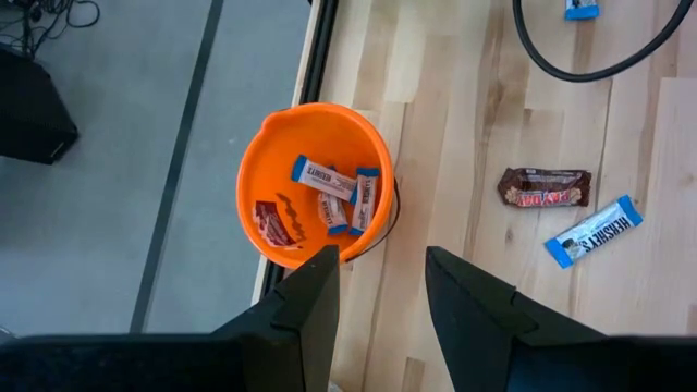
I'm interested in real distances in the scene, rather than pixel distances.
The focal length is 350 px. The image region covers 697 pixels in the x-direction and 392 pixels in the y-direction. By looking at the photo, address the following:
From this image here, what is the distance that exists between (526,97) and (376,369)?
1.241 feet

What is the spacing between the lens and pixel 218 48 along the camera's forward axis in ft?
5.476

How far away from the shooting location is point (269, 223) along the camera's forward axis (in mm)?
392

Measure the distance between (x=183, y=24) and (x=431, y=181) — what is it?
1842mm

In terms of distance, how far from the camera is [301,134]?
39.8 cm

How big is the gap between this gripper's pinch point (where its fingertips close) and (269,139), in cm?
30.2

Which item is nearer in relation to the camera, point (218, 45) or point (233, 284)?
point (233, 284)

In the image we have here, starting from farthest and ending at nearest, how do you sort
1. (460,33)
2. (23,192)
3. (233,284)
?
(23,192) → (233,284) → (460,33)

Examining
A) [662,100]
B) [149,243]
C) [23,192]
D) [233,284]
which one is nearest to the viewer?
[662,100]

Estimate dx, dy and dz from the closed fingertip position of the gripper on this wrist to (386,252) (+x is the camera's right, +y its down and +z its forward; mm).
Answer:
(34, 48, 340)

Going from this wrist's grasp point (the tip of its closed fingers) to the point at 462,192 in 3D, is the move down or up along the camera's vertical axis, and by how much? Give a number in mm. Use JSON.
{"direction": "up", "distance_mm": 28}

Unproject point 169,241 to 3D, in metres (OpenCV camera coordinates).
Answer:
(-0.839, 0.193, 1.616)

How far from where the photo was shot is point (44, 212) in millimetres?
1910

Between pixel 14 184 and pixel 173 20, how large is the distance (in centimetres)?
133.8

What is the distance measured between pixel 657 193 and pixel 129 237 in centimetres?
194.5

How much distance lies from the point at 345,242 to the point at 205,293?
1.293 m

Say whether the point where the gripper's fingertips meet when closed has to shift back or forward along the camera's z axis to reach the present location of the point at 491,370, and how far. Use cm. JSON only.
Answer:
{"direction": "back", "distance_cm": 4.2}

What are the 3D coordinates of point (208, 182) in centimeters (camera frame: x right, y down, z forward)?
(-64.5, -7.6, 158.7)

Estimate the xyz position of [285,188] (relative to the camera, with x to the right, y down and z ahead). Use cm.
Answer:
(-8.1, -1.3, 43.5)

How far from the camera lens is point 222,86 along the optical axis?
163.2 centimetres

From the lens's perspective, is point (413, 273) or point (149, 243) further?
point (149, 243)

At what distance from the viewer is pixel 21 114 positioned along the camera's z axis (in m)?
1.650

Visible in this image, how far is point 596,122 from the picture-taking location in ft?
1.290

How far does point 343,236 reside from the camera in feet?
1.480

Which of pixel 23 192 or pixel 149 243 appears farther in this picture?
pixel 23 192

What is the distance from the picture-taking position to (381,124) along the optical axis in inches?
18.71

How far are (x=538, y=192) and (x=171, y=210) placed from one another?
1.627m
